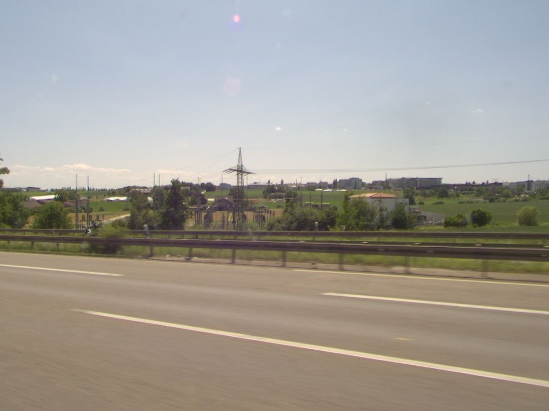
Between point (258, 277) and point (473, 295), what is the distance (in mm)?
4998

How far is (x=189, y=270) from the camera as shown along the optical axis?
13.4 m

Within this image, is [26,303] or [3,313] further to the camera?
[26,303]

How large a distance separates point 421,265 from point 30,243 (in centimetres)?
1931

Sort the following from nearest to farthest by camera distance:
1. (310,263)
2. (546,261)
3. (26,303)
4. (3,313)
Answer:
(3,313)
(26,303)
(546,261)
(310,263)

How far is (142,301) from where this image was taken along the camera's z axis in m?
8.02

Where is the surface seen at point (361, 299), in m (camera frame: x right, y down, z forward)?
(1.65, 1.74, 8.74)

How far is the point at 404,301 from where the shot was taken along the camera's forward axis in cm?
866

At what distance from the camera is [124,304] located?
25.6ft

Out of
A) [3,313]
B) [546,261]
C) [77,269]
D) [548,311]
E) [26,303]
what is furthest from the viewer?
[77,269]

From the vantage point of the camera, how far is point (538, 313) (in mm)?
7836

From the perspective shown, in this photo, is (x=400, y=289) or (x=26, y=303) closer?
(x=26, y=303)

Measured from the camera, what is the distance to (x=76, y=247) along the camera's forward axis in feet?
64.4

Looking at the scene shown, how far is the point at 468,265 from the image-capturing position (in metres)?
14.9

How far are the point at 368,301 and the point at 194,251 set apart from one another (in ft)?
36.7

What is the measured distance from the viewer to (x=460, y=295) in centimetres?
960

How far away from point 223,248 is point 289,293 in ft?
23.8

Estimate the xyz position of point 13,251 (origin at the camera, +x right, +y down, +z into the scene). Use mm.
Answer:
(-12540, 2119, 20169)

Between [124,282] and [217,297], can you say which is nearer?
[217,297]

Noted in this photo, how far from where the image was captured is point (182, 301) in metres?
8.19

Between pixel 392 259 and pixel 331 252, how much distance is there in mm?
2570

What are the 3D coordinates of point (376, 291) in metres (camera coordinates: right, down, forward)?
(2.19, 1.80, 10.00)

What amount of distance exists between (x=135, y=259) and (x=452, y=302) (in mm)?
12049
